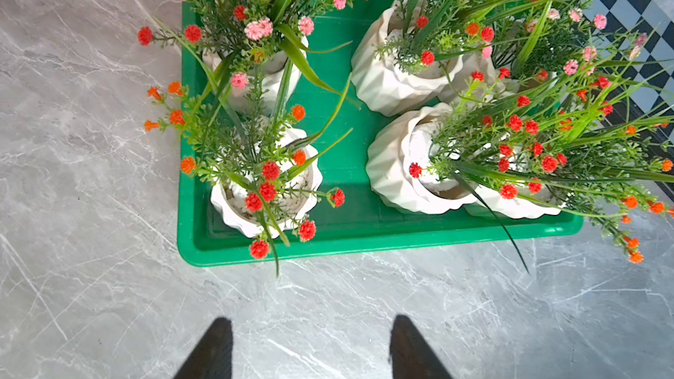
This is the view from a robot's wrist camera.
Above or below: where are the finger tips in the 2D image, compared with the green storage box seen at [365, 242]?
below
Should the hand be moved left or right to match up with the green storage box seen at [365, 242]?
right
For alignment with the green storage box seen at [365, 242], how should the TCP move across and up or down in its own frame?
right 4.2 centimetres and down 11.1 centimetres
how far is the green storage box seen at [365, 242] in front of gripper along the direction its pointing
15.6 centimetres
